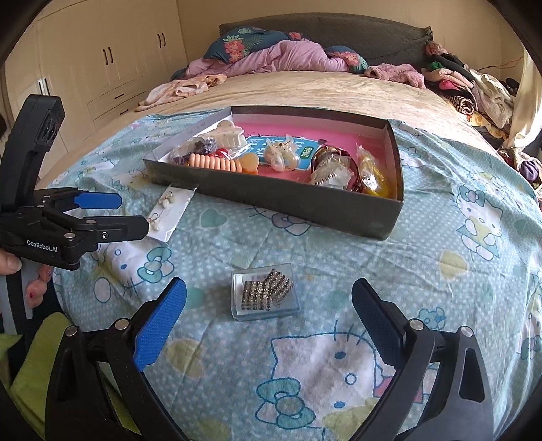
Estimate how far from the lens pixel (406, 260) is. (in centimetres) Round it.

~14 centimetres

If you stretched a string from pixel (172, 272) straight to pixel (406, 260), how long would it be? (in centimetres) Round it.

~19 centimetres

What is the depth value of pixel (319, 393)? (in centimetres) Round it.

~9 centimetres

Compute the norm of the vector from pixel (319, 393) to pixel (249, 169). (in centimetres) Round it.

~21 centimetres

distance from camera to pixel (150, 295)? (in centimetres) Round it.

~14 centimetres

distance from camera to pixel (172, 272)? (in centimetres) Round it.

~16 centimetres

Guess how far pixel (249, 169) is from the lens. (in centimetres) Round it.

~22 centimetres

